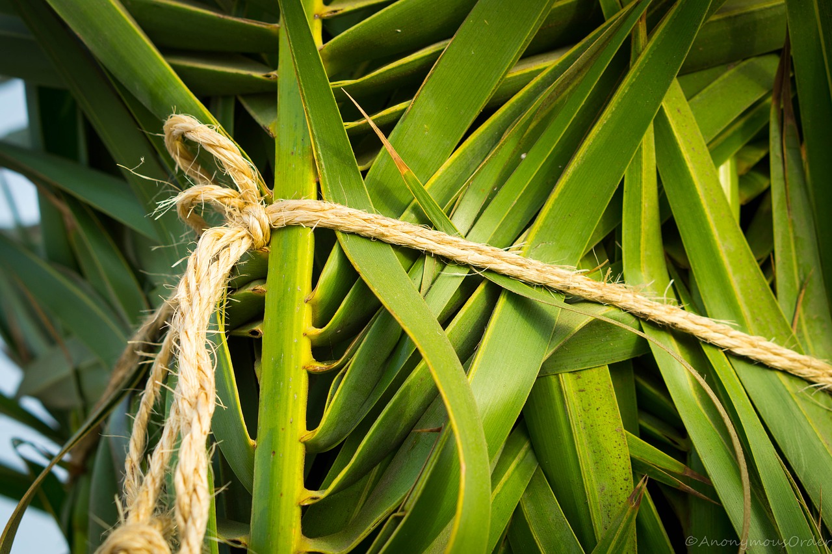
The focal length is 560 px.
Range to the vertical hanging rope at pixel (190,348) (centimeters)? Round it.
I'd say 22 centimeters.

